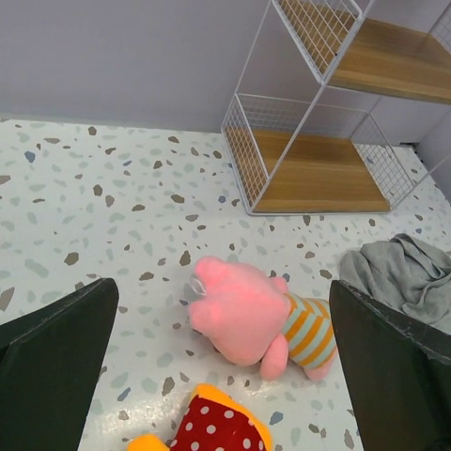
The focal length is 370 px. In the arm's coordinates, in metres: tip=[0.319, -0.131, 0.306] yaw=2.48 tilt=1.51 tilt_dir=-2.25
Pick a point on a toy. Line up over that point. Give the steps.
Toy: pixel (254, 321)
Going straight down, the gripper lands at: (140, 424)
Offset right in the image ≈ 0.094 m
Offset up in the image ≈ 0.089 m
Image right, in the arm's axes = (cos(yaw), sin(yaw)) = (cos(2.48), sin(2.48)) = (-0.789, 0.614)
Image up, in the arm's axes = (-sin(yaw), cos(yaw)) = (-0.614, -0.789)
Move = offset right × image right + offset up × image up = 0.094 × (-0.789, 0.614) + 0.089 × (-0.614, -0.789) = (-0.129, -0.013) m
Target = tip + move = (0.319, -0.131) + (-0.129, -0.013) = (0.190, -0.144) m
Length of the move = √((-0.129)² + (-0.013)²) = 0.130 m
Lined up before moving (within 0.02 m)? 0.130 ≥ 0.02, so no
